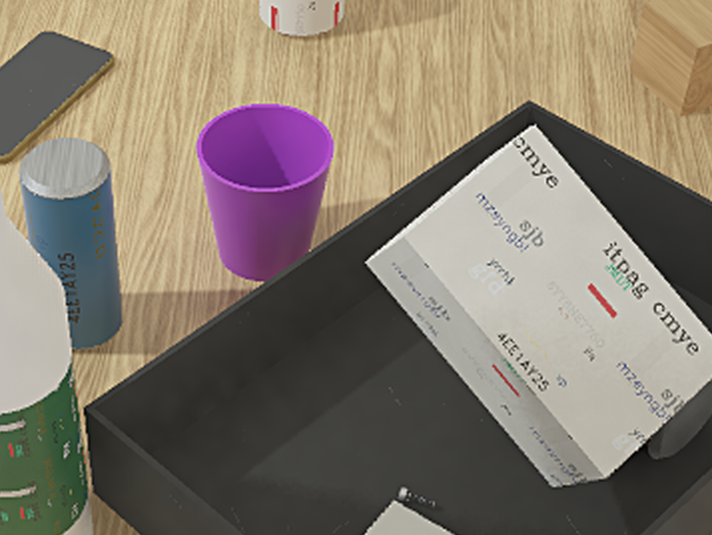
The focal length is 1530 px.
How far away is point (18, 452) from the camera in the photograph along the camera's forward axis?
736 mm

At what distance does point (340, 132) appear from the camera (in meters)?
1.113

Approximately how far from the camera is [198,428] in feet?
2.968

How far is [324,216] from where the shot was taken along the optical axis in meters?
1.048

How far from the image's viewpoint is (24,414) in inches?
28.36

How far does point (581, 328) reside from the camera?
78.4 cm

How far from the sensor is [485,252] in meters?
0.777
